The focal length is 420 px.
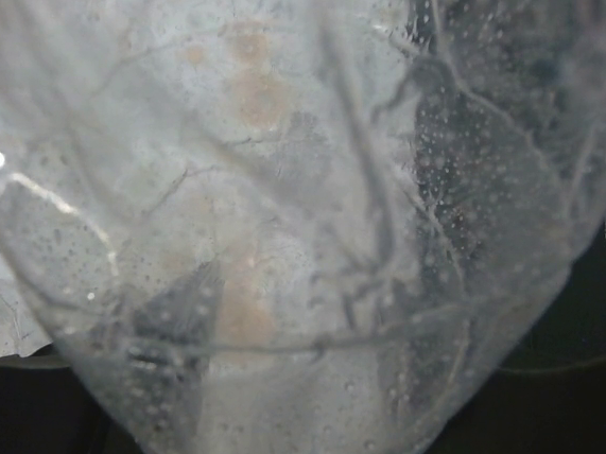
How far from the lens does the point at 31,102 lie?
0.846ft

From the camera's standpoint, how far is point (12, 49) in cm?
25.9

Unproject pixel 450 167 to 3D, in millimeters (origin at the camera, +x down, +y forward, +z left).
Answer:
(-40, 277, -98)

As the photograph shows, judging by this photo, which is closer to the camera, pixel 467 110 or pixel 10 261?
pixel 10 261

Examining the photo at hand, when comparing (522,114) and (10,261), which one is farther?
(522,114)

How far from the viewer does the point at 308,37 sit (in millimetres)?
275

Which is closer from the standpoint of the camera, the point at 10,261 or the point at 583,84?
the point at 10,261

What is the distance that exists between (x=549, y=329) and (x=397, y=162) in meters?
0.14

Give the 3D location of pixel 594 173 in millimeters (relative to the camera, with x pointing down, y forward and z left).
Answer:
(-37, 291, -203)

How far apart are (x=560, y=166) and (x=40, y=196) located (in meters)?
0.34

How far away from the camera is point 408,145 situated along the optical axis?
0.28 meters

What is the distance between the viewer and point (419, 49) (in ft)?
0.94

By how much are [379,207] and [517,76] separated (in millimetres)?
144

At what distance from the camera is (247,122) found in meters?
0.27

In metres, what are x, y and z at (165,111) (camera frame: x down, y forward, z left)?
(-0.073, 0.262, 0.088)

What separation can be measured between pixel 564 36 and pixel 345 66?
167 mm

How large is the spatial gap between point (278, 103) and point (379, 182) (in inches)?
3.28

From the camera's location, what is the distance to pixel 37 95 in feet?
0.85

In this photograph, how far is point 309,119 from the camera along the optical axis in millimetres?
270

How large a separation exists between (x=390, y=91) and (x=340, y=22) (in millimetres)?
58

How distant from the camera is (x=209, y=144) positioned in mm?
262
